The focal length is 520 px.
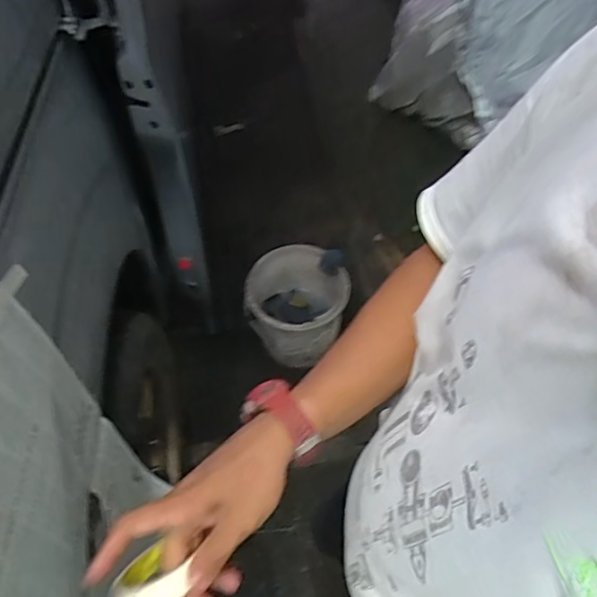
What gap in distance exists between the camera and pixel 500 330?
0.936ft

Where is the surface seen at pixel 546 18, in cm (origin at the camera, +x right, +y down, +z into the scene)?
(90.6, -102.4, 190.5)

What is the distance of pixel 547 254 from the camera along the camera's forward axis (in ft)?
0.864

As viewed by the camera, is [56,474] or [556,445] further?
[56,474]

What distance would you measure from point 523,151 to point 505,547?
23.4 cm

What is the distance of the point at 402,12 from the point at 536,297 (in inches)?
102.52

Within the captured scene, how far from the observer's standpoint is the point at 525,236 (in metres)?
0.289

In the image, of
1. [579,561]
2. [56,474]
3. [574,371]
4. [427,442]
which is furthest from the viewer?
[56,474]

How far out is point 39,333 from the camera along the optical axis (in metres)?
0.600

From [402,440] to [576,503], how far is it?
180mm

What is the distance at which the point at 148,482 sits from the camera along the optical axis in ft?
2.806

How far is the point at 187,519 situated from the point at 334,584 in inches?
41.74

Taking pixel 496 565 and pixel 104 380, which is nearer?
pixel 496 565

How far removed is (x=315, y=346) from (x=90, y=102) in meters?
0.921

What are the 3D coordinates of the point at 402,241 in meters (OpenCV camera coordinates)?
(0.406, -0.222, 2.028)

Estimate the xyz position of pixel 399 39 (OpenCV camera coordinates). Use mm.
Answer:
(465, -1192, 2401)

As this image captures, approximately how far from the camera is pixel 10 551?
462 millimetres

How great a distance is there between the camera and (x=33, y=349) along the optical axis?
58.2 cm

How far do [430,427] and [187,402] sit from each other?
1042mm

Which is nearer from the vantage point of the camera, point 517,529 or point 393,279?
point 517,529

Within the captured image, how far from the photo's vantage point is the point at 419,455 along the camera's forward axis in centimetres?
35.6

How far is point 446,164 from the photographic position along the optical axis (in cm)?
224.5

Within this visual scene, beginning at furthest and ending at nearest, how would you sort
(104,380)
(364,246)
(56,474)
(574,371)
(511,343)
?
1. (364,246)
2. (104,380)
3. (56,474)
4. (511,343)
5. (574,371)
